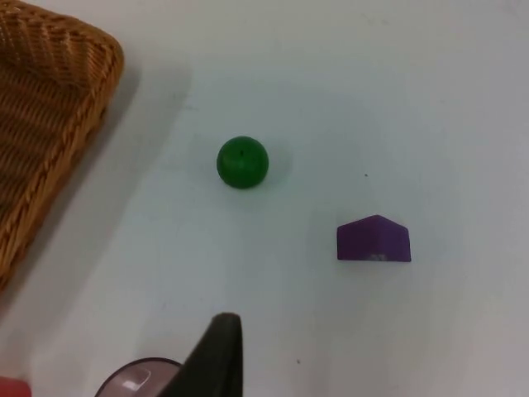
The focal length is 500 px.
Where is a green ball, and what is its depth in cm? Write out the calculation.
Location: (242, 161)
Opposite edges: (216, 162), (269, 162)
Apparent size = 269 - 216 = 53 px
Actual size ≈ 4.4 cm
Distance = focal length × actual size / apparent size = 500 × 4.4 / 53 = 41.5 cm
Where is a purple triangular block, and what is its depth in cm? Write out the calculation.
Location: (374, 240)
Opposite edges: (336, 238), (409, 238)
Apparent size = 409 - 336 = 73 px
Actual size ≈ 5.9 cm
Distance = focal length × actual size / apparent size = 500 × 5.9 / 73 = 40.4 cm
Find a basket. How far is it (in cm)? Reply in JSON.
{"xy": [41, 124], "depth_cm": 46.4}
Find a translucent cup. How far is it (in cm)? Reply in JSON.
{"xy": [136, 376], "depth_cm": 29.5}
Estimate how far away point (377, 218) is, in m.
0.394
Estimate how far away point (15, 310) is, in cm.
40.4
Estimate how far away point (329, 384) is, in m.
0.376
